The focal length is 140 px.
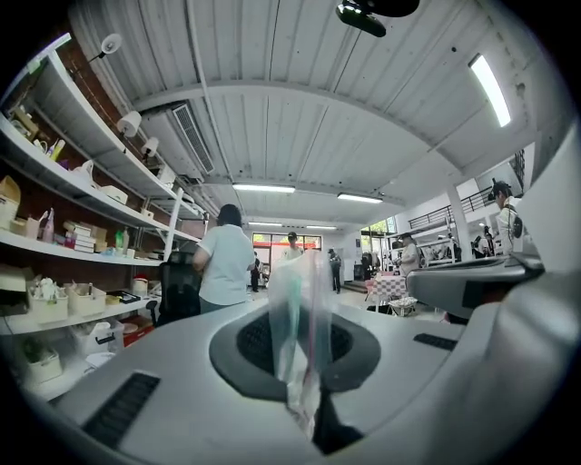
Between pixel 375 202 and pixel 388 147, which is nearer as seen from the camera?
pixel 388 147

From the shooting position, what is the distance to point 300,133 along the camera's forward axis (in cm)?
175.8

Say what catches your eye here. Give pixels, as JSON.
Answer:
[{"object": "clear plastic strip", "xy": [295, 317]}]

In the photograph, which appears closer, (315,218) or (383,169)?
(383,169)

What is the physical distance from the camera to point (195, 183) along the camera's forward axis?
2.360m

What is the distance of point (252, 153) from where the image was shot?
2.164 metres

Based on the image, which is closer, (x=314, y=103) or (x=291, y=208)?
(x=314, y=103)

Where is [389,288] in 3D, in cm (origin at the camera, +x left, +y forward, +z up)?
(-190.7, 215.5, -110.6)

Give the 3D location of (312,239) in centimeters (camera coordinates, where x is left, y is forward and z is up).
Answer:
(-94.2, 552.0, -36.6)

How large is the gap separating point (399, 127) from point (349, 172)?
1381 millimetres

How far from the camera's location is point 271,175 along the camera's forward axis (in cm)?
278.4

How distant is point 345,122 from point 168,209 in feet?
9.809

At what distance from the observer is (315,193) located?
311.0 cm

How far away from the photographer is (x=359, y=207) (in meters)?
4.021

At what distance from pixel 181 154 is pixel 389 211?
5.594 meters

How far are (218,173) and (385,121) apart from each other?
306.4 centimetres

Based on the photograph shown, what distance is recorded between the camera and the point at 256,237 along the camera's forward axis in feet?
18.268

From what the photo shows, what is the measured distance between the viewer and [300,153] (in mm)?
2152
